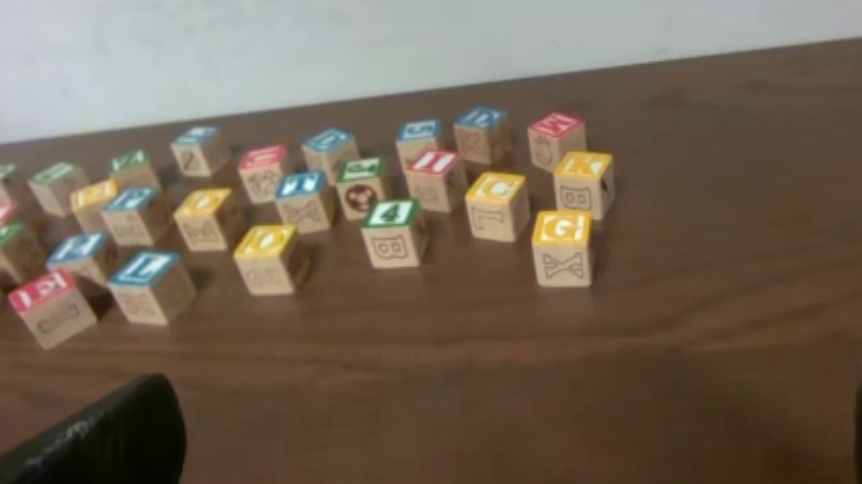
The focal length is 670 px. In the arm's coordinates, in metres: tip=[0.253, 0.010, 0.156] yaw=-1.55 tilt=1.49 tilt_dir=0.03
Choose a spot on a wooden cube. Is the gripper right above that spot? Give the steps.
Wooden cube: at (152, 288)
Going straight down, the gripper lands: below the picture
Error right in the picture ~ -0.219 m
Error up in the picture ~ 0.228 m
Picture right, in the arm's axes = (cos(yaw), sin(yaw)) = (cos(-1.55), sin(-1.55)) = (0.021, -1.000)
Picture up, in the arm's axes = (-sin(yaw), cos(yaw)) = (1.000, 0.021)
Move = error right * picture right + error up * picture up = -0.219 * (0.021, -1.000) + 0.228 * (1.000, 0.021) = (0.223, 0.224) m
Goal = tip + move = (0.253, 0.010) + (0.223, 0.224) = (0.476, 0.234) m
Length of the move = sqrt(0.223**2 + 0.224**2) = 0.316 m
Lined up (within 0.02 m)? 0.316 >= 0.02, so no
